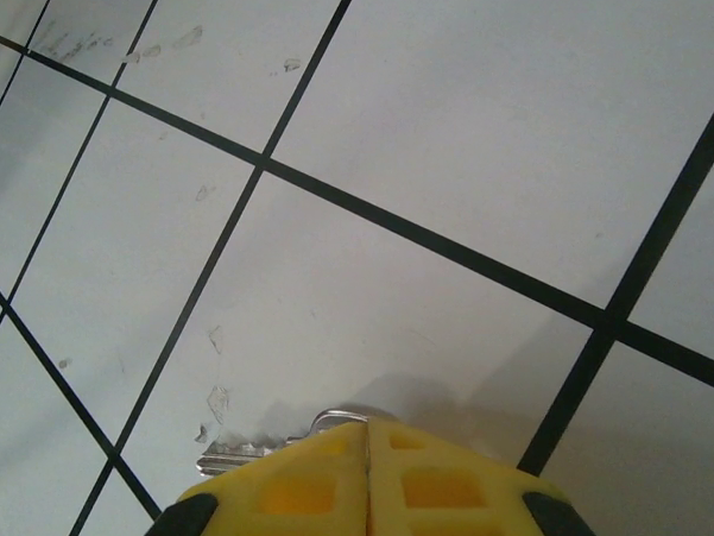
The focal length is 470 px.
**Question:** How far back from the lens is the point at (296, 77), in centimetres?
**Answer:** ~13.8 cm

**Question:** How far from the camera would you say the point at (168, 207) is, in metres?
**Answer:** ~0.155 m

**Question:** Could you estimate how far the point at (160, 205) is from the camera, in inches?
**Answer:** ~6.2 in

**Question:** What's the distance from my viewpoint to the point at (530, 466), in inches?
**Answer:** ~3.3 in

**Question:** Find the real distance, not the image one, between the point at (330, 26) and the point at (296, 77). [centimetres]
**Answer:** ~1.7 cm

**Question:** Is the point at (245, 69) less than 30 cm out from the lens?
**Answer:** Yes

